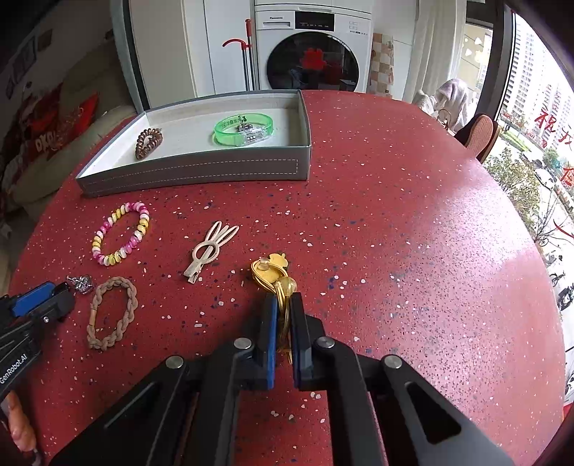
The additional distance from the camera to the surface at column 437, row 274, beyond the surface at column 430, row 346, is 1.2 inches.
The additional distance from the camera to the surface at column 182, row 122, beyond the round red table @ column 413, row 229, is 5.8 inches.
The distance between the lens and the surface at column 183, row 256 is 6.1 inches.
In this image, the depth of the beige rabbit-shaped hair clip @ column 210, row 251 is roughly 6.0 inches.
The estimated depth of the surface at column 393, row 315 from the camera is 4.9 inches.
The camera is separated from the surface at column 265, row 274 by 5.5 inches.
